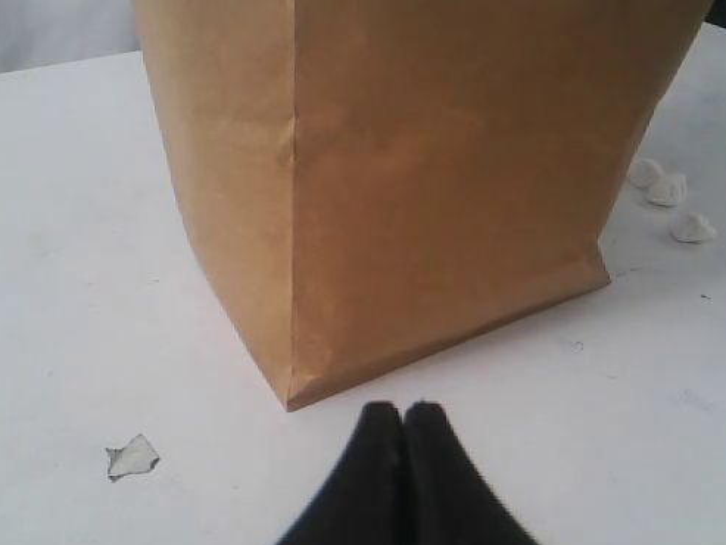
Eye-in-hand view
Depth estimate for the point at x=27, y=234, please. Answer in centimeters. ~44.5 cm.
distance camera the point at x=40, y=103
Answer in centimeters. ~60.9 cm.
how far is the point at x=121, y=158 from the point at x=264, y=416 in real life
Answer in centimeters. ~28.0 cm.
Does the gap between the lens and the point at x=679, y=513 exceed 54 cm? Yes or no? No.
